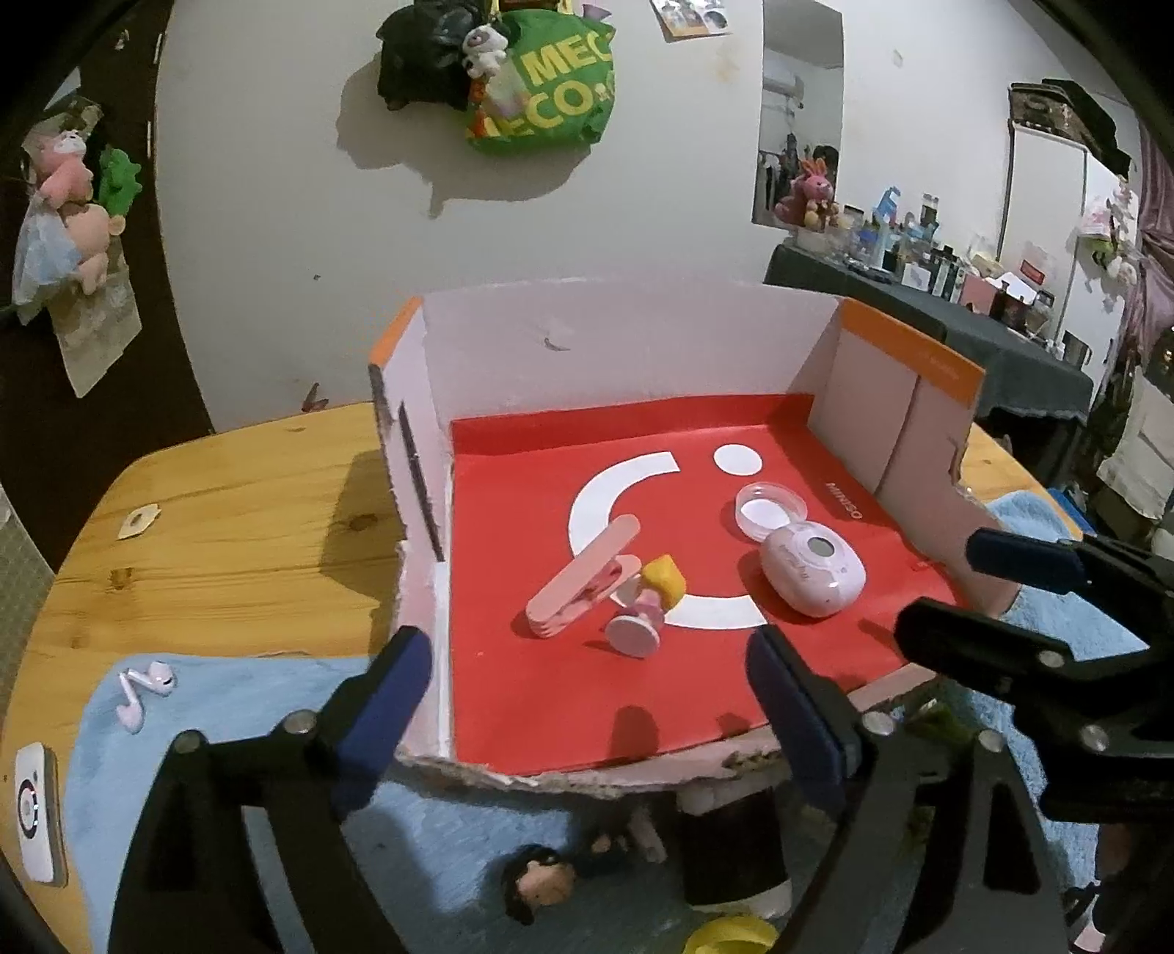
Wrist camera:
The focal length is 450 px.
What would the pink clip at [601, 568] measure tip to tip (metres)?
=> In real life, the pink clip at [601, 568] is about 0.058 m long.
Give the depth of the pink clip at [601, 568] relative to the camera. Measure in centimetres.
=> Seen from the camera, the pink clip at [601, 568] lies at a depth of 18.2 cm.
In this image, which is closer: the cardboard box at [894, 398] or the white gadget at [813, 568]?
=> Out of the cardboard box at [894, 398] and the white gadget at [813, 568], closest to the camera is the white gadget.
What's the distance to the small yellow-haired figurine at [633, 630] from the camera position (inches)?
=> In camera coordinates, the small yellow-haired figurine at [633, 630] has a depth of 6.4 in.
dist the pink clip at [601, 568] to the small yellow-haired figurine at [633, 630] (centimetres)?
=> distance from the pink clip at [601, 568] to the small yellow-haired figurine at [633, 630] is roughly 3.1 cm
